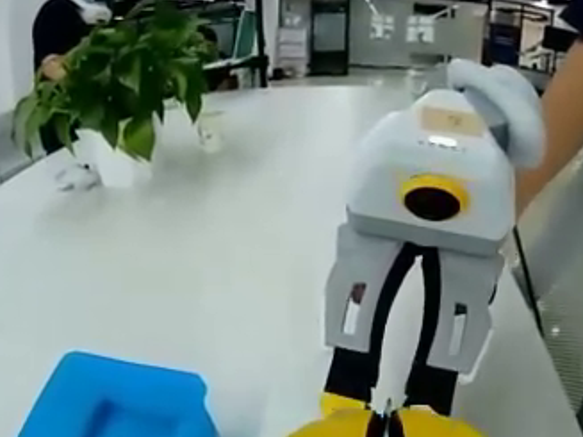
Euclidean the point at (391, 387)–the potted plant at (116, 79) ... 56 cm
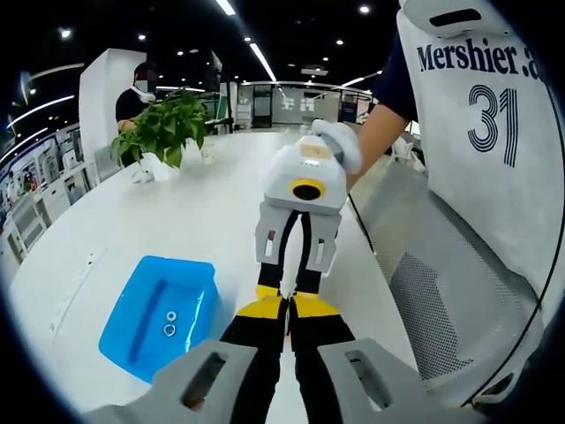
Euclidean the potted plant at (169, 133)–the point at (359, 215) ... 61 cm
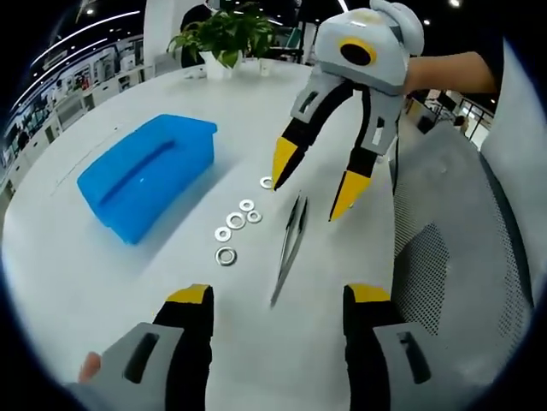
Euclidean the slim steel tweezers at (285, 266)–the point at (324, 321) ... 6 cm
